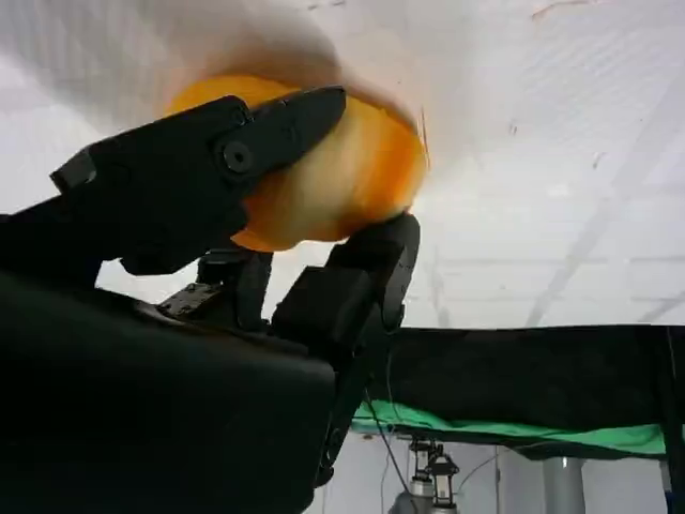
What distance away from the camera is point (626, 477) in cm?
133.0

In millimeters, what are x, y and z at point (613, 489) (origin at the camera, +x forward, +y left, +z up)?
(1333, -869, -737)

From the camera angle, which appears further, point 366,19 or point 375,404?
point 375,404

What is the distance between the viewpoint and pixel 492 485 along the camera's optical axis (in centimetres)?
156.0

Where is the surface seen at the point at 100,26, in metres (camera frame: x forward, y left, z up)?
(0.124, 0.073, 0.071)

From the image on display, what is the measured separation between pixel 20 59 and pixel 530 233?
23.4cm

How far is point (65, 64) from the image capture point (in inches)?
5.50

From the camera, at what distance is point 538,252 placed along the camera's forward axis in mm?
251

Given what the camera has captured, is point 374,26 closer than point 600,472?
Yes

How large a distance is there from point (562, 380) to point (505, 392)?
92mm

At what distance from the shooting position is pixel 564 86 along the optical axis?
0.427 feet

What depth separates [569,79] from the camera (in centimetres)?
12.8

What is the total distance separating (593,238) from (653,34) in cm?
13.6

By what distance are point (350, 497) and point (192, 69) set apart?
1.766 m

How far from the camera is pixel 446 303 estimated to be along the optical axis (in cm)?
37.5

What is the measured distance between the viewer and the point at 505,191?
19.1 cm

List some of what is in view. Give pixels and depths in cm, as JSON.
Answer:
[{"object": "bread", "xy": [344, 182], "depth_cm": 12.6}]

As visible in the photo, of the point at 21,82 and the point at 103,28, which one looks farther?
the point at 21,82
